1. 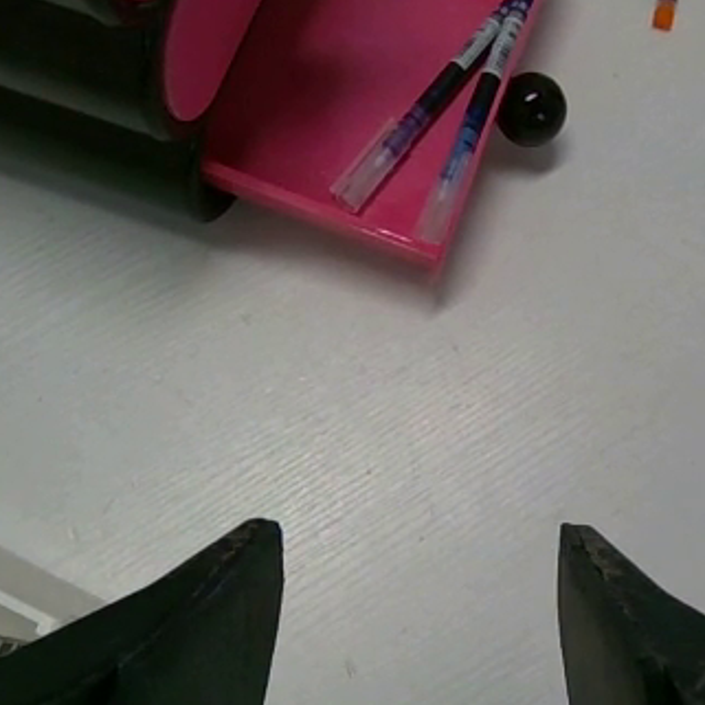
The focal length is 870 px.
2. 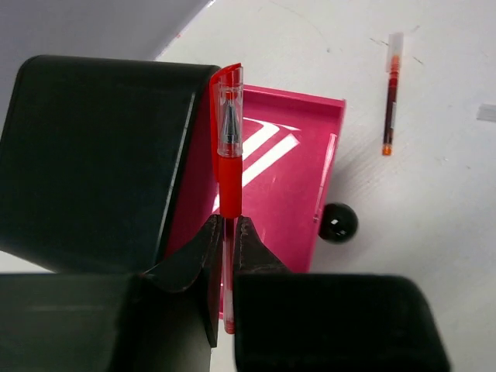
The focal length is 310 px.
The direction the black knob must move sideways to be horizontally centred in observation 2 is left.
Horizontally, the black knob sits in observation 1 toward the right.
